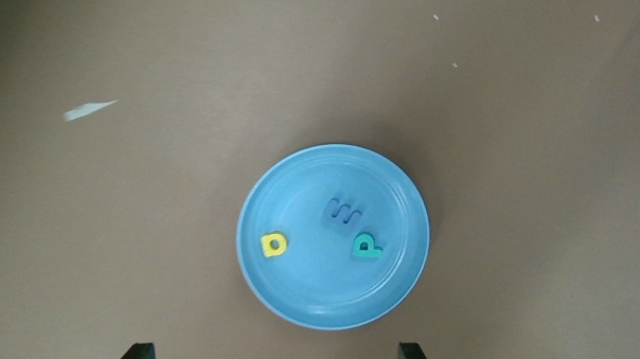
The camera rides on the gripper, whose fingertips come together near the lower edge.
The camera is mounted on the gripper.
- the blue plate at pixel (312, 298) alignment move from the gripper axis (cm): right: 1.8; down: 7.3
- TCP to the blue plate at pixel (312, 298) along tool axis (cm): 27.6
